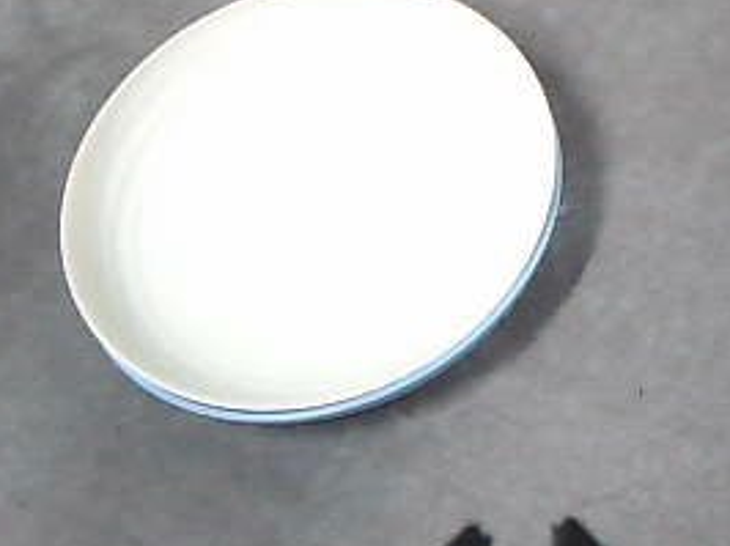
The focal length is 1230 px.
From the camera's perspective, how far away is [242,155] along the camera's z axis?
0.541 meters

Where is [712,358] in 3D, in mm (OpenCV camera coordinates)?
(125, 31, 436)

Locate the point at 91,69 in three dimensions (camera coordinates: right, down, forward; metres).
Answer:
(-0.130, -0.098, 0.617)

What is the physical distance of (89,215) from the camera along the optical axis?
1.717 ft

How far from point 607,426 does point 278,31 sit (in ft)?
0.779

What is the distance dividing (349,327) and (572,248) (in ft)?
0.303

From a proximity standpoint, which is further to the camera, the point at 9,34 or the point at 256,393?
the point at 9,34

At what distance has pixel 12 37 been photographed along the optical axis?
25.41 inches

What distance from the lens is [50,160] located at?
591 millimetres

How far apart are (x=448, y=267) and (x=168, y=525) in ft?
0.462

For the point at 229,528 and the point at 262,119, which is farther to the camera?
the point at 262,119

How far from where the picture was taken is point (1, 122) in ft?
2.015

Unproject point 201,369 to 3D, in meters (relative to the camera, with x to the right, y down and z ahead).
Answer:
(-0.061, 0.036, 0.477)

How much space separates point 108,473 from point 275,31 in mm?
204

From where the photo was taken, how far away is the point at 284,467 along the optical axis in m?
0.466

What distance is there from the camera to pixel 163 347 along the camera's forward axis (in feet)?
1.602

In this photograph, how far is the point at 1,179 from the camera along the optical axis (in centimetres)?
59.3

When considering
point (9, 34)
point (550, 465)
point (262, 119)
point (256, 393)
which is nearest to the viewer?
point (550, 465)

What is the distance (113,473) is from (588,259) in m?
0.199

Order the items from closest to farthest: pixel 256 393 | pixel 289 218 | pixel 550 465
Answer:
pixel 550 465
pixel 256 393
pixel 289 218

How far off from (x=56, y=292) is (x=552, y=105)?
0.742 ft

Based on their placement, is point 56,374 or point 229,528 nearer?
point 229,528

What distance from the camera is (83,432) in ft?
1.646
